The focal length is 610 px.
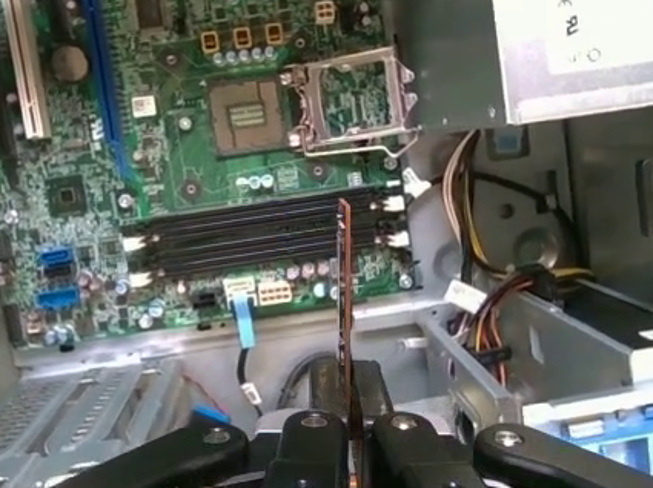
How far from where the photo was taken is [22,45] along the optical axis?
0.316 meters

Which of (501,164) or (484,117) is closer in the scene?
(484,117)

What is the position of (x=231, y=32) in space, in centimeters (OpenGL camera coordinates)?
(-5.5, 12.1, -34.0)

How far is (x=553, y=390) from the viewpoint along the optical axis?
0.312 meters

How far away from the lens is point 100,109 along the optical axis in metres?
0.333

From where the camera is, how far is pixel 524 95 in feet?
0.719

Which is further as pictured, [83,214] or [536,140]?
[536,140]

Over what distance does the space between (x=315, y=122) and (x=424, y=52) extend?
2.91 inches

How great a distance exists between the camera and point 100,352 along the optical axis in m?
0.369

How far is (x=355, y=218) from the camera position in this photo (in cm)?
35.9

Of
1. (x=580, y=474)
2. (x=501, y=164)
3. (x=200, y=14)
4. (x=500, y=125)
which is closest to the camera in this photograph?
(x=580, y=474)

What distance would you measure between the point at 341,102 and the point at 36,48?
0.176 m

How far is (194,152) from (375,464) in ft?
0.877

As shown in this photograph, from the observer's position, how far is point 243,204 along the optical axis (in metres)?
0.352

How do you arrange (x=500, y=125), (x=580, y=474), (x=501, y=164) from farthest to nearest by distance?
(x=501, y=164), (x=500, y=125), (x=580, y=474)

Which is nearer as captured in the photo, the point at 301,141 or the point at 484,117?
the point at 484,117

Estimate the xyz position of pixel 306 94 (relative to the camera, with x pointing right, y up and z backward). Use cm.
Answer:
(-1.2, 8.6, -34.3)

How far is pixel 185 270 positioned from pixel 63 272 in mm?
70

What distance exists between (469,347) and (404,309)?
0.146ft

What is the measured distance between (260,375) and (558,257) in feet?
0.666

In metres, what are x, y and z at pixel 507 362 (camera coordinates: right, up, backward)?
(0.108, -0.071, -0.369)

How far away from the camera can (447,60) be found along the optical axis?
10.74 inches

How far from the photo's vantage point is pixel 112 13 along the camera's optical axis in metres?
0.332
